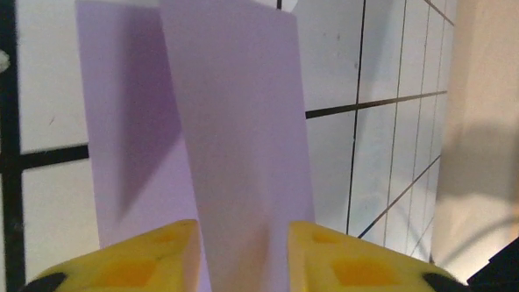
Input: pointing line of jaws within 0.7 inches of the paper at (231, 46)
Output: No.
Input: If we only count the gripper's forward direction, how far is the paper at (231, 46) from the fingertips? Report lengths in inches.
Output: 1.6
